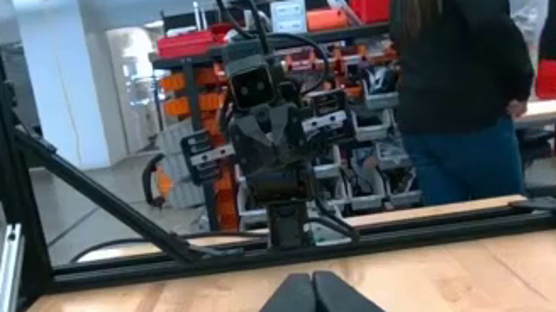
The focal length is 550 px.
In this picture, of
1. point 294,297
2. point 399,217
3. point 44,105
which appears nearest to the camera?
point 294,297

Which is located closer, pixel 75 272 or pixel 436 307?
pixel 436 307

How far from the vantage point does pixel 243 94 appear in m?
0.582

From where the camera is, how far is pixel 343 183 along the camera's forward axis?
2.182 meters

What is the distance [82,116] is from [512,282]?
482.0 cm

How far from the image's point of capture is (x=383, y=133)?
205.1 cm

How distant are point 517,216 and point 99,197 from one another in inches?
21.05

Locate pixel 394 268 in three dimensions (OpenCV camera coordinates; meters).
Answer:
(0.133, 0.130, 0.630)

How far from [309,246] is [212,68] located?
2057mm

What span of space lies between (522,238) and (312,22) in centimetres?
170.4

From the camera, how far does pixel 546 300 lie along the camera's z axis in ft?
1.671

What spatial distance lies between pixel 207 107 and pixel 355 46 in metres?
0.832

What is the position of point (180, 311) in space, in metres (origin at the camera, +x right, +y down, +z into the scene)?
(-0.109, 0.173, 0.598)

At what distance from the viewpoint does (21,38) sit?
4852mm

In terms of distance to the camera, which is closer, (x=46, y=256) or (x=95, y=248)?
(x=46, y=256)

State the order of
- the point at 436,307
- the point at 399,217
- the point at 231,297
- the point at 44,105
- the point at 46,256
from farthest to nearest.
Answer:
the point at 44,105
the point at 399,217
the point at 46,256
the point at 231,297
the point at 436,307

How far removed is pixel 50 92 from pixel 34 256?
15.008ft

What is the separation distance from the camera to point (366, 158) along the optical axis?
216.1 cm

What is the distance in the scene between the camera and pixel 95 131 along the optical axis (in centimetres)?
493.1

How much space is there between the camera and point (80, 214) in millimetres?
3551

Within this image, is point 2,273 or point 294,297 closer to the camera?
point 294,297

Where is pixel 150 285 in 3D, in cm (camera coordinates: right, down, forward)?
(-16.4, 16.6, 68.7)

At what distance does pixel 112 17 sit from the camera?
493.0 cm
